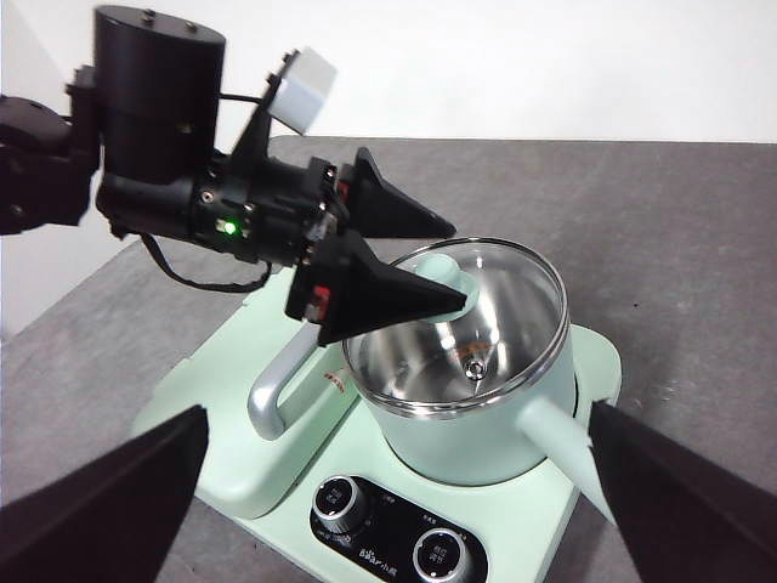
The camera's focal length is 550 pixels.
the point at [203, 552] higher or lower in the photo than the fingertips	lower
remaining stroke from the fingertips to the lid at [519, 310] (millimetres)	245
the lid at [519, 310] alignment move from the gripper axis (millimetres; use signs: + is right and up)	[84, -79]
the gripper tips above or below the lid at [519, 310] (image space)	below
